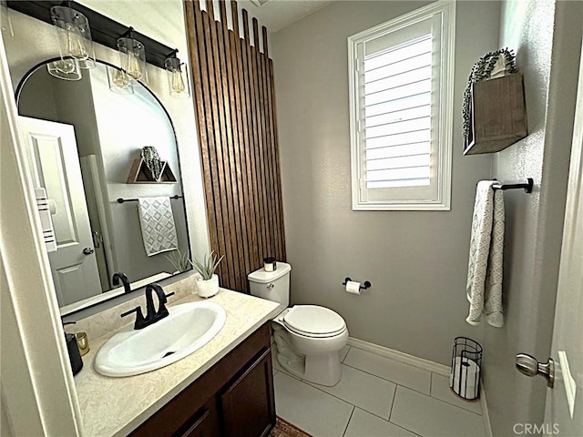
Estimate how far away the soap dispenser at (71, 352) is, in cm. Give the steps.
Edge pixels: (68, 322), (78, 373)
Physical size ≈ 18.6 cm
Size in pixels = √((78 - 68)² + (373 - 322)²) = 52 px
Focal length ≈ 240 px
Depth = focal length · physical size / size in pixels = 240 · 18.6 / 52 = 85.8 cm
